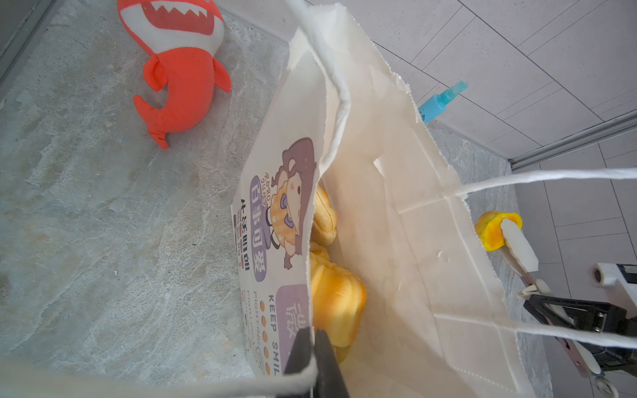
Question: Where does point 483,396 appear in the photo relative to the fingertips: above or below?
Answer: below

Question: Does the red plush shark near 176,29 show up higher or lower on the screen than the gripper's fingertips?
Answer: higher

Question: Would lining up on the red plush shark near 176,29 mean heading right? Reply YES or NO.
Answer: NO

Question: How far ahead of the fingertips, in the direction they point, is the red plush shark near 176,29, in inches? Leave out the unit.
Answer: 11.5

